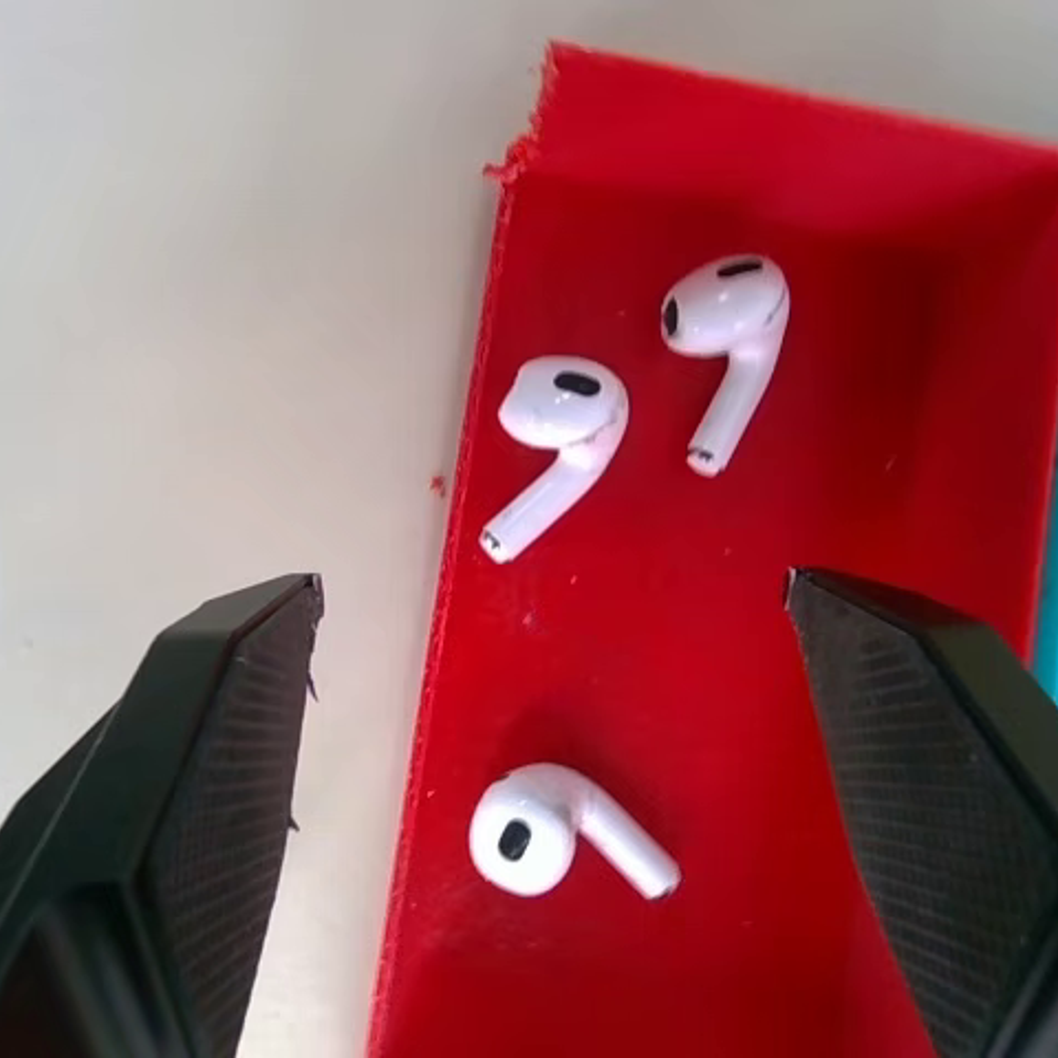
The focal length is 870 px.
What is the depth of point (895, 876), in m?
0.077
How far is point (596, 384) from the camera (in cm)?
17.7
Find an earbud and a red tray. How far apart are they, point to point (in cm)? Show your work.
Earbud: at (530, 816), depth ≈ 17.1 cm
Red tray: at (627, 655), depth ≈ 18.5 cm
Difference in the image plane ≈ 3.6 cm
Depth difference = 18.5 − 17.1 = 1.4 cm
Total distance = √(difference in the image plane² + depth difference²) = √(3.6² + 1.4²) = 3.9 cm
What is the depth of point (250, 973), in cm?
7.8
